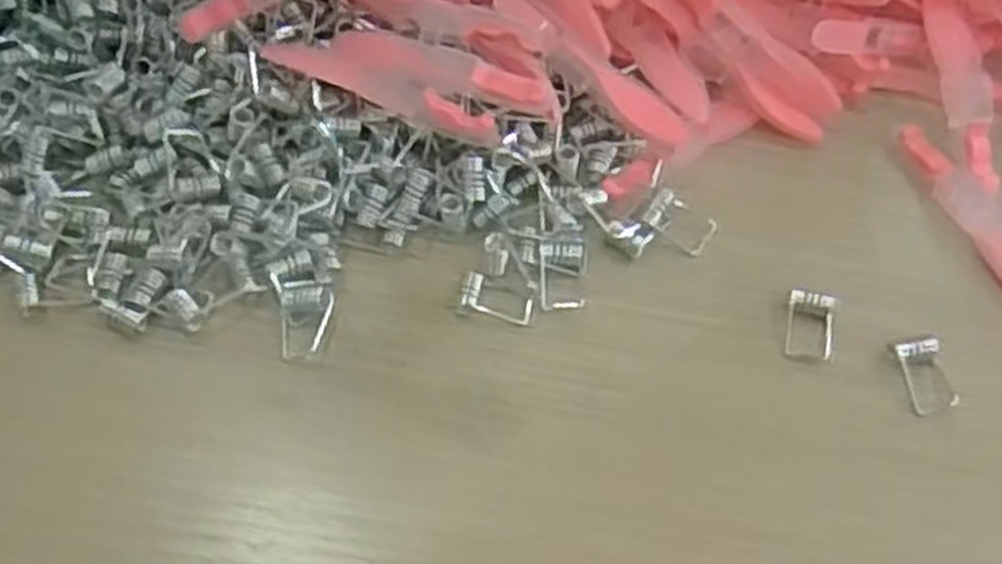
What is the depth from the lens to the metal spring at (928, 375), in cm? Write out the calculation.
Edges: (910, 337), (936, 411)
True size across the view ≈ 2.3 cm
Apparent size = √((936 - 910)² + (411 - 337)²) = 78 px
Focal length ≈ 1010 px
Depth = focal length × true size / apparent size = 1010 × 2.3 / 78 = 29.8 cm
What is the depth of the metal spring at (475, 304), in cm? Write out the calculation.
Edges: (460, 289), (533, 310)
True size across the view ≈ 2.3 cm
Apparent size = √((533 - 460)² + (310 - 289)²) = 76 px
Depth = focal length × true size / apparent size = 1010 × 2.3 / 76 = 30.6 cm
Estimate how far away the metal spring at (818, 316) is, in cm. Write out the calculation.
Edges: (813, 290), (806, 360)
True size across the view ≈ 2.1 cm
Apparent size = √((813 - 806)² + (360 - 290)²) = 70 px
Depth = focal length × true size / apparent size = 1010 × 2.1 / 70 = 30.3 cm
